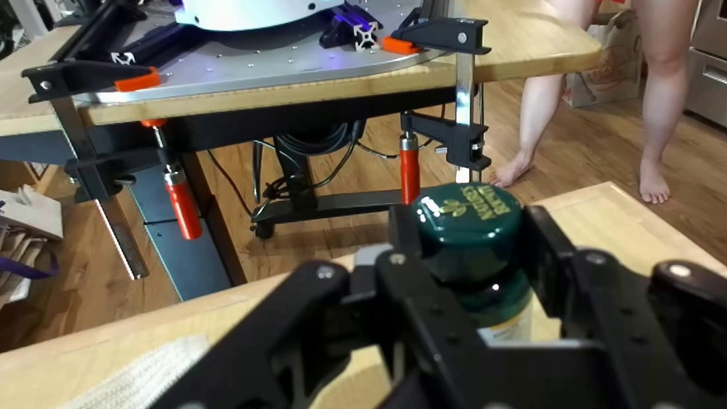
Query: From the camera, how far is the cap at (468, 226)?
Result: 15.5 centimetres
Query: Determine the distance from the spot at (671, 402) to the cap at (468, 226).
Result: 8.8 centimetres
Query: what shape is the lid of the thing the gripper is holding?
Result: it's round, like a short cylinder.
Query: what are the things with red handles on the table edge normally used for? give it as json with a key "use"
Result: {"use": "clamping things firmly in place"}
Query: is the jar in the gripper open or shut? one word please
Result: shut
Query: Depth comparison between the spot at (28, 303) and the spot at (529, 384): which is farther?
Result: the spot at (28, 303)
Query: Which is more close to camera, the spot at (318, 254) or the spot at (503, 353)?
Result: the spot at (503, 353)
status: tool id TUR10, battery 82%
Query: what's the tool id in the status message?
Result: the tool id is TUR10.
